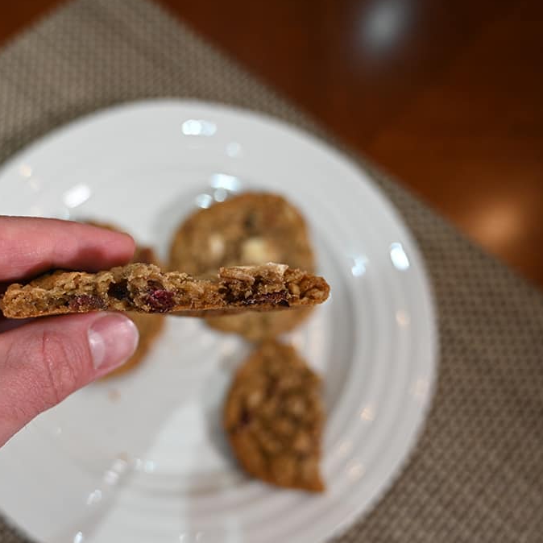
the cookie held in hand at (x=166, y=292) camera depth (inches) = 8.2
the cookie held in hand at (x=166, y=292) to the white plate at (x=168, y=409) straight line (inches) = 5.7
the white plate at (x=168, y=409) distance from lens (inches) = 13.4
